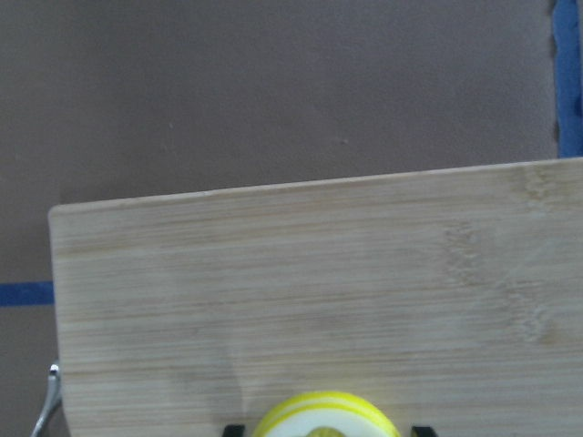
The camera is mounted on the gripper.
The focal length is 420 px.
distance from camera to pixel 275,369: 16 centimeters
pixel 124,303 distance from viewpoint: 16 centimeters
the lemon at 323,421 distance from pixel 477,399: 6 centimeters
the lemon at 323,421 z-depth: 15 centimeters
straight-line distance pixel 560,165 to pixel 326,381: 12 centimeters
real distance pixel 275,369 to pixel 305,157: 8 centimeters
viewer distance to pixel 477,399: 15 centimeters
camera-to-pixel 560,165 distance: 15 centimeters
